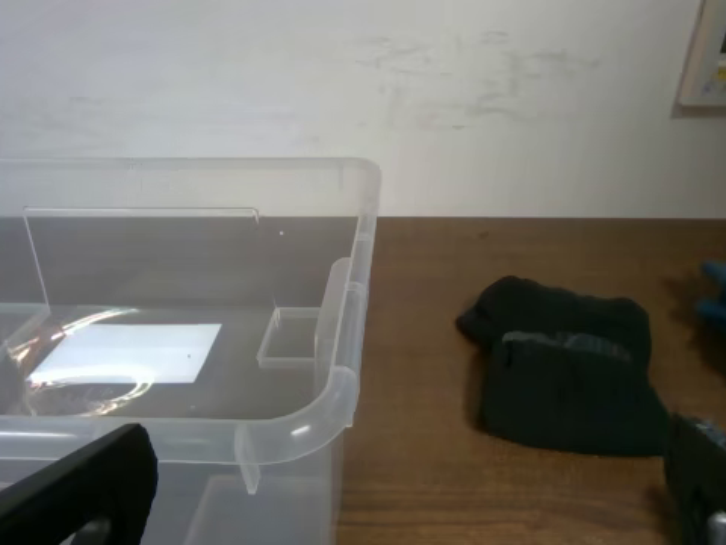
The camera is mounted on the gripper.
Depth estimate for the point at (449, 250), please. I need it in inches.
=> 21in
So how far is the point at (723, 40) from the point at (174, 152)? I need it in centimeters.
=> 64cm
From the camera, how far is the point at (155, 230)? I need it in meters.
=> 0.41m
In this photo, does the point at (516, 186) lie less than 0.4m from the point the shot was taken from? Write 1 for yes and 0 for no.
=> 0
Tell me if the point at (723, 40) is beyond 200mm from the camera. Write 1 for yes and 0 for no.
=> 1
